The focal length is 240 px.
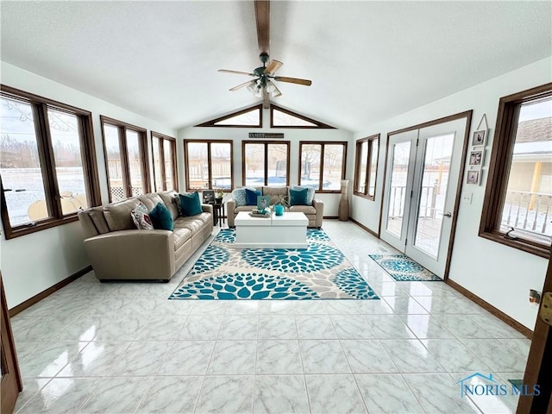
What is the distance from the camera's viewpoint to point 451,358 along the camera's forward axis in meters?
1.85

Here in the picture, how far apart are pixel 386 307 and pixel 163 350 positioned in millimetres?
2106

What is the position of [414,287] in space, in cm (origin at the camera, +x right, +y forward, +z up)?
(166, 292, -97)

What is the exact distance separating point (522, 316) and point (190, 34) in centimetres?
415

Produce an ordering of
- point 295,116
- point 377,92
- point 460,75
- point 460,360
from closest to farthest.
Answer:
point 460,360 → point 460,75 → point 377,92 → point 295,116

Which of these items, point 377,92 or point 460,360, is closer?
point 460,360

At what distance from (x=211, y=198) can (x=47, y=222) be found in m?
3.30

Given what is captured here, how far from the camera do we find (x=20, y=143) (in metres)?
2.47

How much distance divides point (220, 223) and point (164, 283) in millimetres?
2807

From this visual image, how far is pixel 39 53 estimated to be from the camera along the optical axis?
220 centimetres

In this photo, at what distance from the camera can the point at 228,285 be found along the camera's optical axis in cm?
291

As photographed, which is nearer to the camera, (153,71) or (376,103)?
(153,71)

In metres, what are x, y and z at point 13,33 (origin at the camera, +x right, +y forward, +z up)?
(-2.05, 1.90, 1.36)

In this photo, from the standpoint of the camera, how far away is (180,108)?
4723mm

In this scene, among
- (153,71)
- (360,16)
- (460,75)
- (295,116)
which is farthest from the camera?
(295,116)

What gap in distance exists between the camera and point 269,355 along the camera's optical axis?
6.07ft

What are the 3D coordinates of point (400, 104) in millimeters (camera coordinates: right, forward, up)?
(1929, 3770, 1582)

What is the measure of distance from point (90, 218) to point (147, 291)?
112 cm

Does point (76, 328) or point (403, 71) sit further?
point (403, 71)

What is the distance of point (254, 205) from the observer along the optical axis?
5.64 metres

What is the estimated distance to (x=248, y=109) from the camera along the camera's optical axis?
250 inches

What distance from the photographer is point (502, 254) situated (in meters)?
2.33

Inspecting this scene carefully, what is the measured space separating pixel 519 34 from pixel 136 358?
3.76 meters
